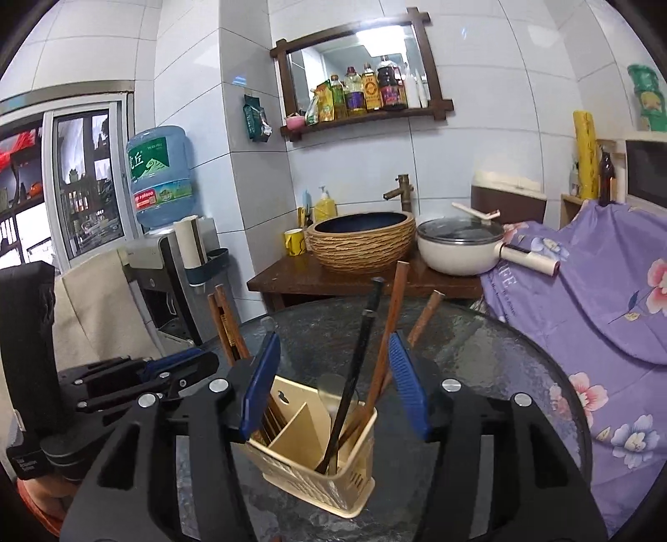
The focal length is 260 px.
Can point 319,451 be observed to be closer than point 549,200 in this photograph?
Yes

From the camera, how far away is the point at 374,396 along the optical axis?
163 millimetres

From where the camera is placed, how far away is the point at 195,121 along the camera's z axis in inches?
31.88

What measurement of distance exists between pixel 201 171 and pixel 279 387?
0.963 metres

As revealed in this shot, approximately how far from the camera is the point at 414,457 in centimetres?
24.6

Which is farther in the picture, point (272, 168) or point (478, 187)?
point (272, 168)

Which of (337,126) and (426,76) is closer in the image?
(426,76)

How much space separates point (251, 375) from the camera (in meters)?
0.090

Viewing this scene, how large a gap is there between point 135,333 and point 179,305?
0.372 m

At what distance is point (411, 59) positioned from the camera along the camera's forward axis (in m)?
0.793

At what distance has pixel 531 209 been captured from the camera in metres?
0.665

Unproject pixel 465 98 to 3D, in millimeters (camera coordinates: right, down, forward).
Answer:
(546, -709, 786)

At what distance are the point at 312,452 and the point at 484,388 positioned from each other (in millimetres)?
279

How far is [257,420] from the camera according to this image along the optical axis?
0.079 metres

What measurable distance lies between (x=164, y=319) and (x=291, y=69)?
1.322 m

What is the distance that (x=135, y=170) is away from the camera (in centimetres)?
68.8

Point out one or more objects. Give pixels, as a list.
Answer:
- brown chopstick (388, 334)
- holder (317, 459)
- water dispenser (167, 259)
- black-handled utensil (359, 363)
- purple flowered cloth (584, 300)

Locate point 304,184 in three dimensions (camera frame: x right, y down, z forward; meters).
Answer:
(-0.141, -0.412, 1.193)
